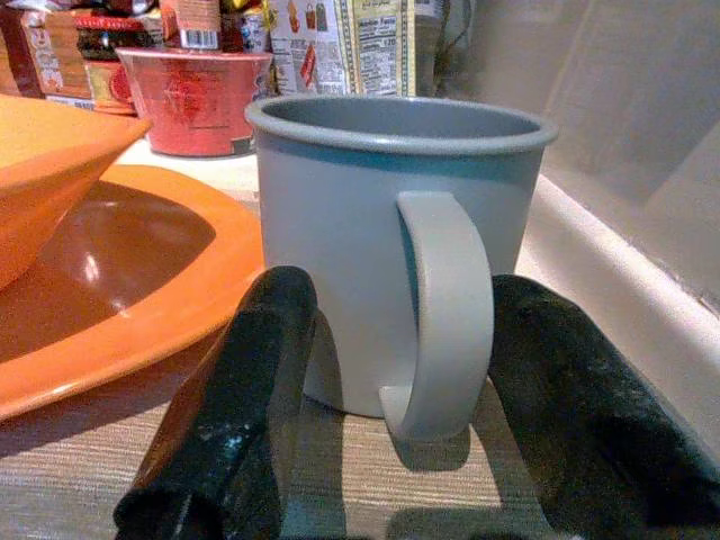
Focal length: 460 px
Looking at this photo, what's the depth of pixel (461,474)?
11.5 centimeters or so.
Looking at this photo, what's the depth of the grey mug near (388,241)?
9.7 centimeters or so.
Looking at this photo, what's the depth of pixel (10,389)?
11.8 centimeters or so.
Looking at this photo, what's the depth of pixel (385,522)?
10.6 centimeters or so.
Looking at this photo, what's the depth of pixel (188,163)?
38.6 centimeters or so.
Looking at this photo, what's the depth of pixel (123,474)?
11.1 centimeters or so.
